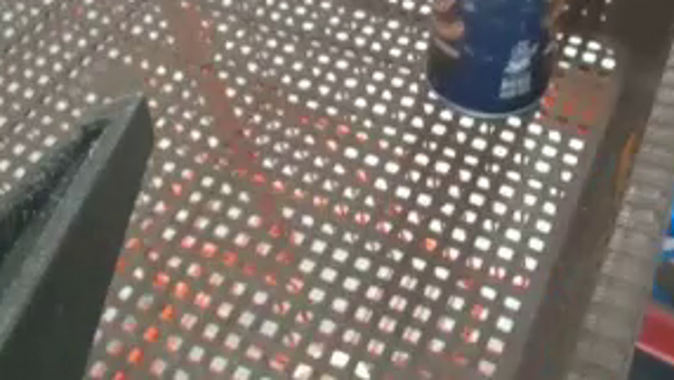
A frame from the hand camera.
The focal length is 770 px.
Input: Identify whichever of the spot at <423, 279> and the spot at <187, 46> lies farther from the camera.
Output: The spot at <187, 46> is further away.
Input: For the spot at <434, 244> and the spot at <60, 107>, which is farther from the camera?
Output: I think the spot at <60, 107>.
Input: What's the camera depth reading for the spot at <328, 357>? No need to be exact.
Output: I'd say 31cm.
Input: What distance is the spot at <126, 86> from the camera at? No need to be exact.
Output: Depth: 41cm.
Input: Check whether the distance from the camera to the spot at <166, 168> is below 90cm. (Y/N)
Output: Y
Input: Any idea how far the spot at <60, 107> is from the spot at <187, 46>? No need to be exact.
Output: Best guess: 7cm.
